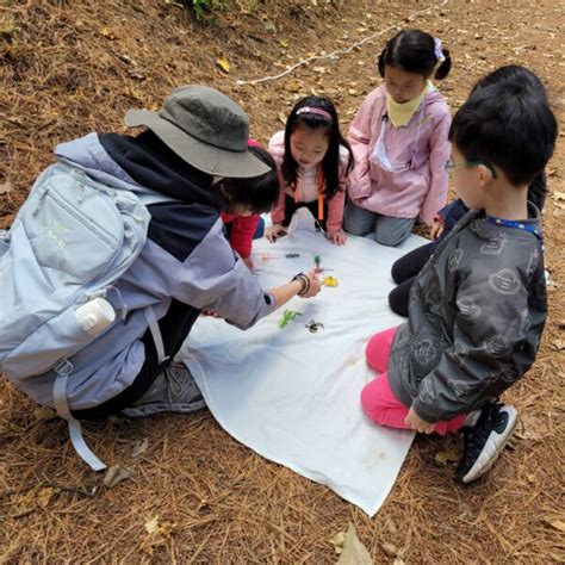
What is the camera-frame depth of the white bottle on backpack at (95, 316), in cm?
158.9
